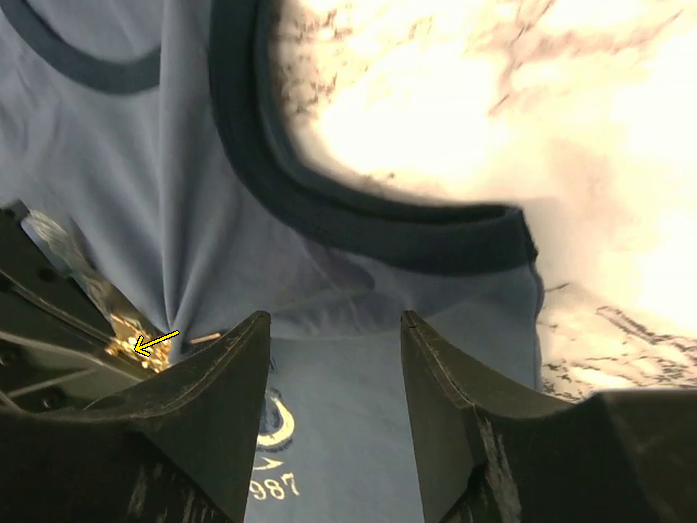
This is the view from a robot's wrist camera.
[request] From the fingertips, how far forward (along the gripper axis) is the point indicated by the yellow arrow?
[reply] About 11 millimetres, forward only.
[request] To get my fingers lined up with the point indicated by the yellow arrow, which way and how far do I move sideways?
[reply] Just about 88 millimetres left.
